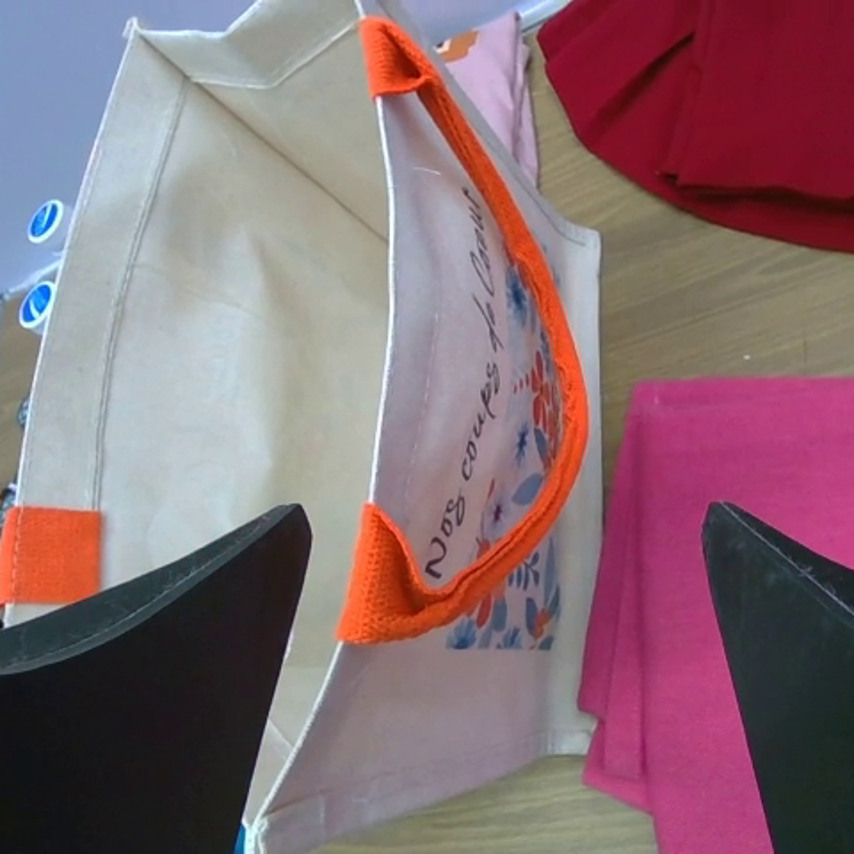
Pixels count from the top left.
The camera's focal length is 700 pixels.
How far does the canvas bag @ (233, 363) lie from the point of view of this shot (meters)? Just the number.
0.361
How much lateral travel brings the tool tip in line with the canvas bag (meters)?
left: 0.146
